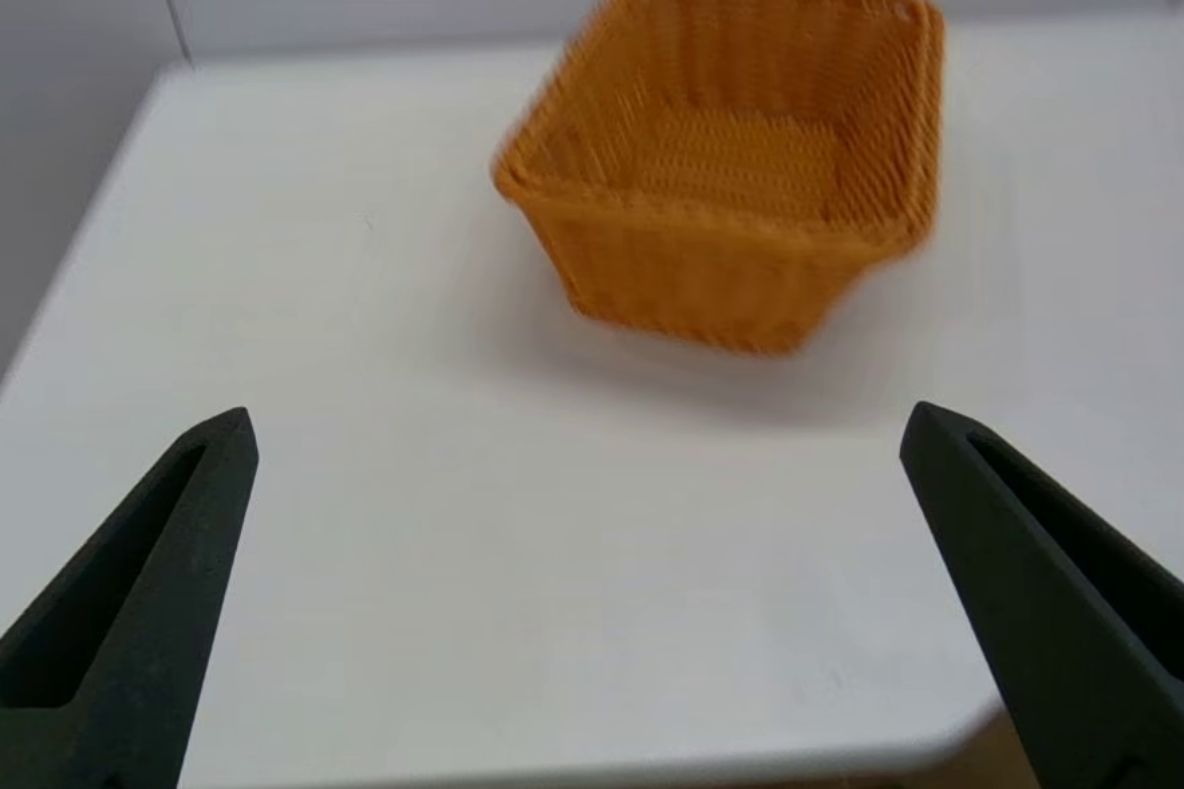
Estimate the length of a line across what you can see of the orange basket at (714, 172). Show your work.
Real span: about 19.5 cm
Edges: (509, 141), (936, 182)
Apparent span = sqrt((936 - 509)^2 + (182 - 141)^2) = 429 px
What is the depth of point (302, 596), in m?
0.347
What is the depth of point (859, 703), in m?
0.312
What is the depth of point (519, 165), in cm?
40.1
